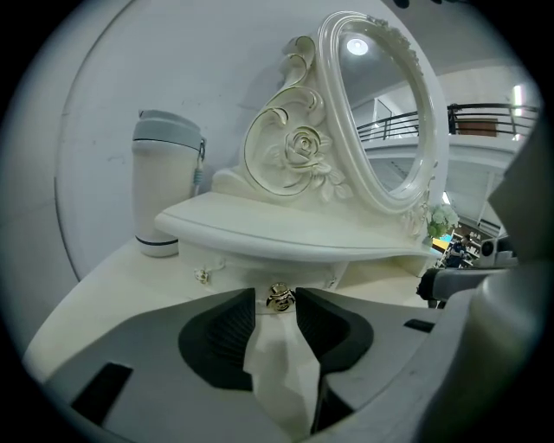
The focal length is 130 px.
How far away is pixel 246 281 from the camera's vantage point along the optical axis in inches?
4.14

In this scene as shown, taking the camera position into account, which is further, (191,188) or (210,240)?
(191,188)

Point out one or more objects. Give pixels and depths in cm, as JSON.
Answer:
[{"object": "raised shelf", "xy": [285, 227], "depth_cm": 10.7}, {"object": "small gold knob", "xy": [278, 297], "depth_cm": 9.9}]

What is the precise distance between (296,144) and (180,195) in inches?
6.75

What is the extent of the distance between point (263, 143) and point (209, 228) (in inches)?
6.30

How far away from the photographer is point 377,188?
0.760 ft

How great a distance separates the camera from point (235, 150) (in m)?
0.214

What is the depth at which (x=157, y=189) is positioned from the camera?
4.55 inches

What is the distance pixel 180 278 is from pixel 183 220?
0.104m

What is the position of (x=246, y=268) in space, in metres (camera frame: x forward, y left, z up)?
(0.098, 0.024, -0.038)

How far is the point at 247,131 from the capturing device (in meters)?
0.163

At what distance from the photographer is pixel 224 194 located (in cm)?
18.7

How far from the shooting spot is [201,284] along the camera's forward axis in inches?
3.80

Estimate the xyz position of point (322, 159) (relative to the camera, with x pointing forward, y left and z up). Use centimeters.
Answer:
(20.5, -7.8, 10.5)

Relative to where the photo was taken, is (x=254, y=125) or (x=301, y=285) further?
(x=254, y=125)

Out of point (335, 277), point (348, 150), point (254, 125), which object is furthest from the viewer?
point (348, 150)

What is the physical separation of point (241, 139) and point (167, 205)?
16.6 cm

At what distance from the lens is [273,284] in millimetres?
103
